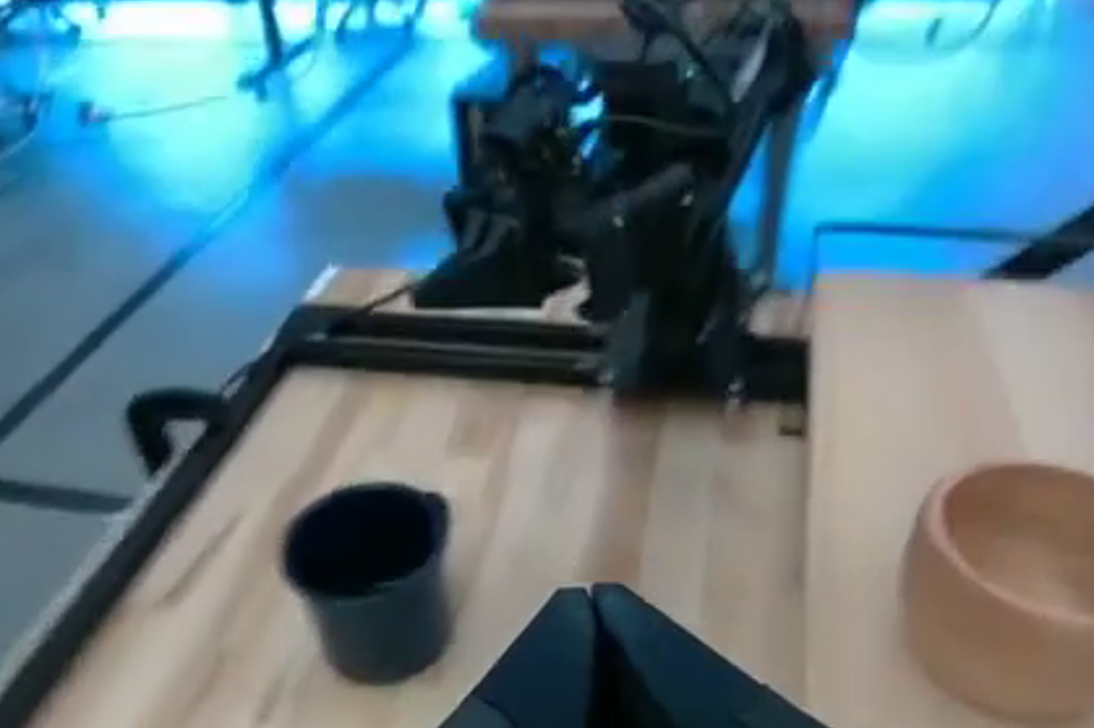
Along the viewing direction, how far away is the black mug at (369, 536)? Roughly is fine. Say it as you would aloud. five hundred fifty-three millimetres
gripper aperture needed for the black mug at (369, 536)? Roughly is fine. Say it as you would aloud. ninety millimetres
